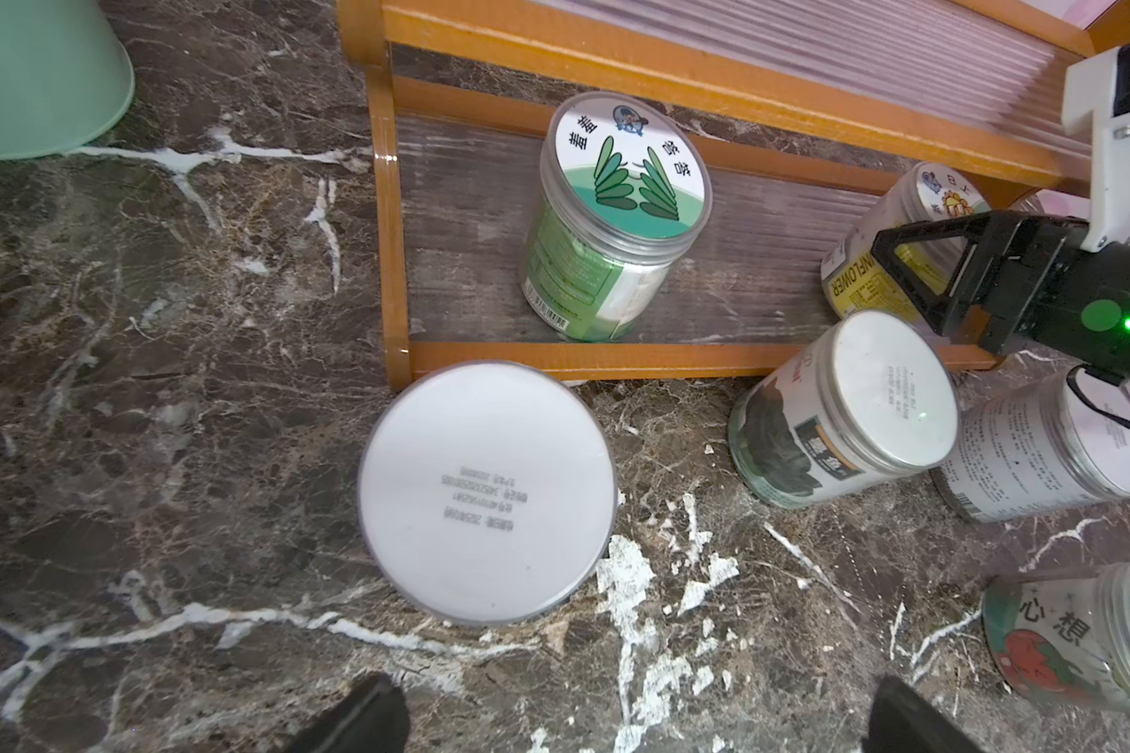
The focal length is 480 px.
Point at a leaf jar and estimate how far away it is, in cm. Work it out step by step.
Position in the image: (626, 180)
Opposite edges: (540, 206), (697, 235)
Apparent span = sqrt((697 - 540)**2 + (235 - 206)**2) = 160 px
Real span ~ 7.4 cm
Depth = focal length * real span / apparent span = 480 * 7.4 / 160 = 22.2 cm
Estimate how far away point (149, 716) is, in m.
0.184
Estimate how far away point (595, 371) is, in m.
0.277
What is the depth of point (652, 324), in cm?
32.5
